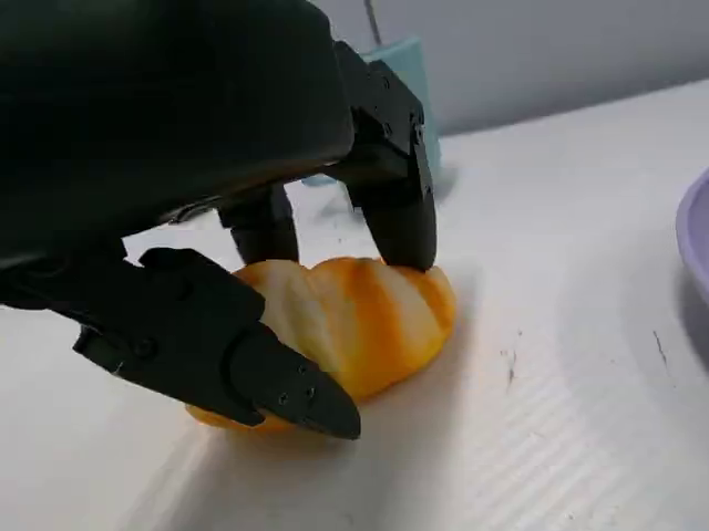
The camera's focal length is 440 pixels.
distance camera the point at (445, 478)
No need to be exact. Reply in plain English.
11 cm, roughly.
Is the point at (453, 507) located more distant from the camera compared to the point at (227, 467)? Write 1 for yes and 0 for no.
0
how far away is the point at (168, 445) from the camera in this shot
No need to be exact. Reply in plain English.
Close to 16 cm.
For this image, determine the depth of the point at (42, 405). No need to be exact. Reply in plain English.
21 cm, roughly.
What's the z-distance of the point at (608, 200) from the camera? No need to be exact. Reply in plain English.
Its depth is about 20 cm.
